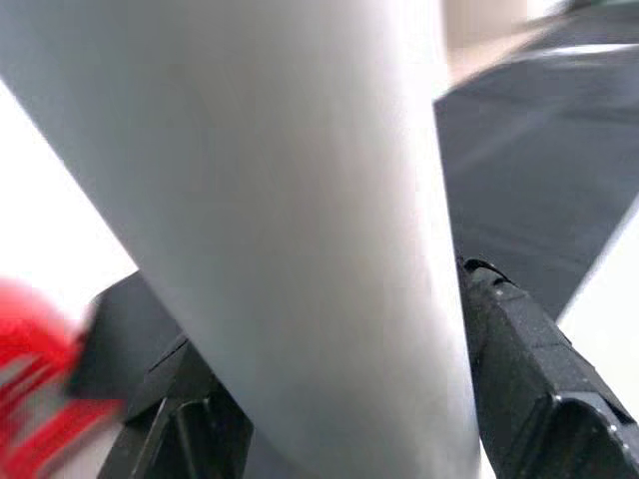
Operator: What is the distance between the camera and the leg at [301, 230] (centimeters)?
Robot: 4.7 cm
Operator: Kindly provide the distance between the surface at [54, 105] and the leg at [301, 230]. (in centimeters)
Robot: 2.9 cm
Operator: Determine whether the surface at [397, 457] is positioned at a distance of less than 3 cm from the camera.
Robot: no
